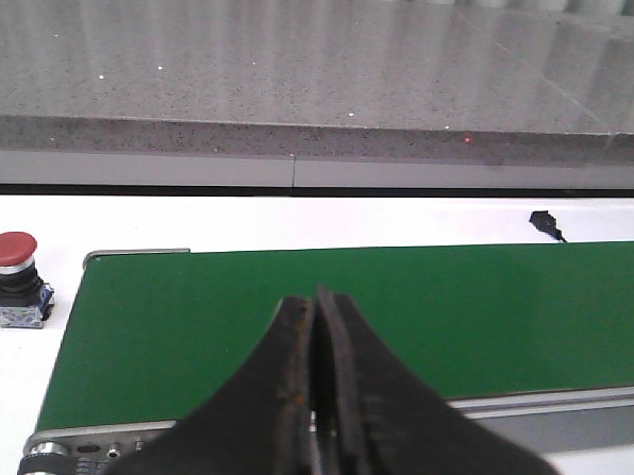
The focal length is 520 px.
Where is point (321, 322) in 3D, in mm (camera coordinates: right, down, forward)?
(1, 18, 111)

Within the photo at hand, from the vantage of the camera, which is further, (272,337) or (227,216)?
(227,216)

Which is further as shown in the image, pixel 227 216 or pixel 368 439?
pixel 227 216

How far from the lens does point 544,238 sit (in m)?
0.600

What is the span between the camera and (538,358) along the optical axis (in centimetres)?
36.6

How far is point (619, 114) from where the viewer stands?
0.666 m

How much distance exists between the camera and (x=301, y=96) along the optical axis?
627 mm

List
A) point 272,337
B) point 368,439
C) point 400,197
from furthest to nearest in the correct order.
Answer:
point 400,197 → point 272,337 → point 368,439

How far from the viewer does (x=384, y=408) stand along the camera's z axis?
7.0 cm

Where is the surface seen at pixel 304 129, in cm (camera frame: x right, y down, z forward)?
(-1.3, -11.9, 56.6)

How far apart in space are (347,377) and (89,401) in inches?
10.89

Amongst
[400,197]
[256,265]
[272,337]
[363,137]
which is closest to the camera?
[272,337]

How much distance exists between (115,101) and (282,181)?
204 mm

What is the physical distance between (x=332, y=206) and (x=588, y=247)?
10.61 inches

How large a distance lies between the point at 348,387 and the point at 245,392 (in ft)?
0.049

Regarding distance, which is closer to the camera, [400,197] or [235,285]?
[235,285]

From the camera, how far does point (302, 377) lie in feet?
0.267

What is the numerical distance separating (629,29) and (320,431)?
1.234 m

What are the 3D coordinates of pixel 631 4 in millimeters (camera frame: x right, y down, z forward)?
(708, -525, 1162)

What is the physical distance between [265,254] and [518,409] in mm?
215

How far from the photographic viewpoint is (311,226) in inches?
22.86

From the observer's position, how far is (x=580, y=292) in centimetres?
42.5

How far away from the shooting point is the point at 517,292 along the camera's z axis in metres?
0.419
